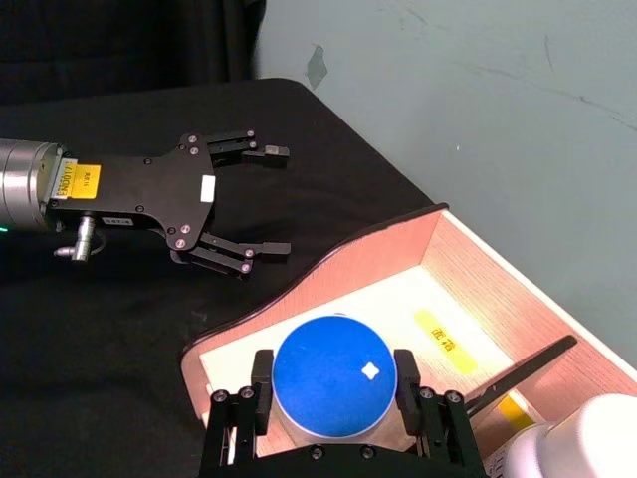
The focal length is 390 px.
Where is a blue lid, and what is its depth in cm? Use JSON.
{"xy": [334, 367], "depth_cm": 15.0}
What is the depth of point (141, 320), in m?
0.338
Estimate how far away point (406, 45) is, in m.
0.483
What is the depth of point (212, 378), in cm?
22.0
